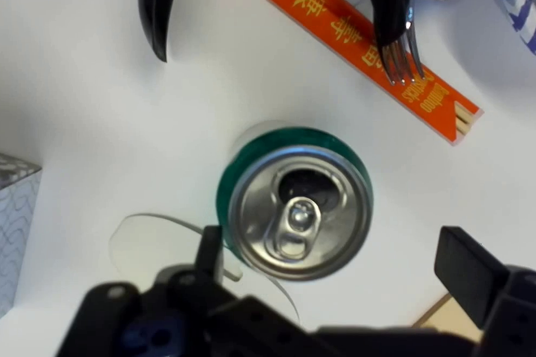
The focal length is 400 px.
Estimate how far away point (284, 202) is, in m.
0.198
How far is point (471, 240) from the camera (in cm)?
14.1
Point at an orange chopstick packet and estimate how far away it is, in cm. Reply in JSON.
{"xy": [329, 18], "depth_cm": 25.1}
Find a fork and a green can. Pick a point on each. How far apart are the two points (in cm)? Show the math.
Fork: pixel (394, 25), depth ≈ 24.0 cm
Green can: pixel (295, 195), depth ≈ 19.8 cm
Gap in the image plane ≈ 12.1 cm
Depth gap = 24.0 - 19.8 = 4.2 cm
Straight-line distance = √(gap in the image plane² + depth gap²) = √(12.1² + 4.2²) = 12.8 cm
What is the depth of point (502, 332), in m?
0.087
